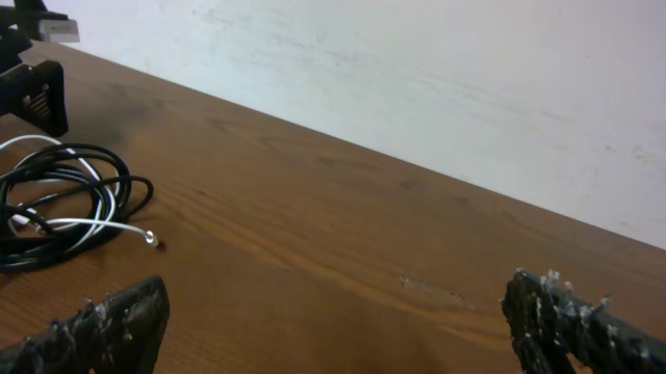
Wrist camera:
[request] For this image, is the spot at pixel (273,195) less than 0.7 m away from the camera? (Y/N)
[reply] Y
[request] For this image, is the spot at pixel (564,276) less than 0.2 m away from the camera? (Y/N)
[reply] N
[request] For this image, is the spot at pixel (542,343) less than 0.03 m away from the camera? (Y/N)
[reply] N
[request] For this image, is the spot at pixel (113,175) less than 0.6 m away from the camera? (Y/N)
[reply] Y
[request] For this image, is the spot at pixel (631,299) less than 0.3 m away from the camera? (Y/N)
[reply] N
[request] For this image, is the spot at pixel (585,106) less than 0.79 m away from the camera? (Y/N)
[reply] Y
